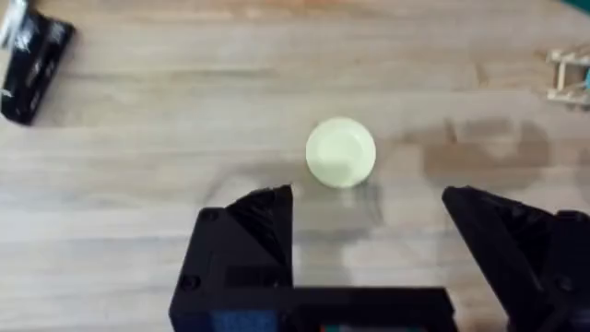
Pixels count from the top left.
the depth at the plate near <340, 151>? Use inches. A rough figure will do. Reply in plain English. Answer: From the look of it, the plate near <340, 151> is 22 in from the camera.
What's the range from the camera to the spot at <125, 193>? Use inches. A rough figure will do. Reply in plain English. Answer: Relative to the camera, the spot at <125, 193> sits at a depth of 22 in.
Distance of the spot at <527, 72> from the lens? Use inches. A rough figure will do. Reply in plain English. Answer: The estimated depth of the spot at <527, 72> from the camera is 23 in.
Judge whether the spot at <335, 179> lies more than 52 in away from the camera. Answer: No.
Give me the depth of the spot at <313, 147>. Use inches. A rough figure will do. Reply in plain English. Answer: From the lens, the spot at <313, 147> is about 22 in away.
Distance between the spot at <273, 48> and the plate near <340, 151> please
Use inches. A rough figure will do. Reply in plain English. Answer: The spot at <273, 48> and the plate near <340, 151> sit about 8 in from each other.
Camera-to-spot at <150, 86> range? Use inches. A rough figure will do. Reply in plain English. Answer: The distance between the lens and the spot at <150, 86> is 22 in.
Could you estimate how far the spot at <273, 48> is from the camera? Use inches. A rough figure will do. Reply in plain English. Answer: The estimated depth of the spot at <273, 48> from the camera is 22 in.
